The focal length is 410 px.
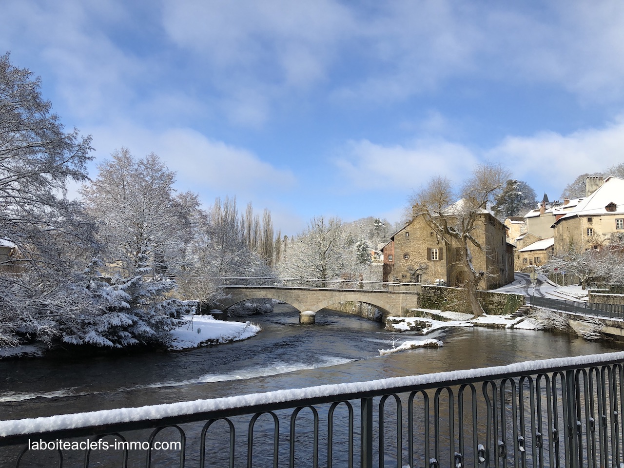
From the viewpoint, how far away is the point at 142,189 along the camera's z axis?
3103 cm

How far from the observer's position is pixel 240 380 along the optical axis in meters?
14.5

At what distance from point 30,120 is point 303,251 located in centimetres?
3680

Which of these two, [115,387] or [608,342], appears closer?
[115,387]

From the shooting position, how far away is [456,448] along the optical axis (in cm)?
835

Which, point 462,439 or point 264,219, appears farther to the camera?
point 264,219

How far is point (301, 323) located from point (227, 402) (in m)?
32.3

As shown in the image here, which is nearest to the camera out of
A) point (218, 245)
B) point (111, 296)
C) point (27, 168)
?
point (27, 168)

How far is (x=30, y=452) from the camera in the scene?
8.18 metres

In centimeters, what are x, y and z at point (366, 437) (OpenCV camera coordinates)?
(36, 135, 274)

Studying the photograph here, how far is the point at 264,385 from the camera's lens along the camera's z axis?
13375 mm

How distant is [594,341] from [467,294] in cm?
1125

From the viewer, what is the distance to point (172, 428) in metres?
9.44

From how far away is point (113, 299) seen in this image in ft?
60.7

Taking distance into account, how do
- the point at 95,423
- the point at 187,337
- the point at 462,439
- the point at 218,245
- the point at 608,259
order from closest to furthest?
the point at 95,423 → the point at 462,439 → the point at 187,337 → the point at 608,259 → the point at 218,245

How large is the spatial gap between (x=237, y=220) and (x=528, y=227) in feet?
166

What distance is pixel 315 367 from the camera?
55.1 feet

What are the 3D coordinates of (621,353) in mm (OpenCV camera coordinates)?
(3112, 1197, 4148)

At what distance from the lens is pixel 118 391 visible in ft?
42.9

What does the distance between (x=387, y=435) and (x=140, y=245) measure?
20.4 m

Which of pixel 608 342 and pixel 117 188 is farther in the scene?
pixel 117 188

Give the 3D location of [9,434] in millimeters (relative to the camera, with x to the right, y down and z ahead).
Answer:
(-1320, 877, 1805)

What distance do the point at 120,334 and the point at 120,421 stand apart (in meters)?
18.9
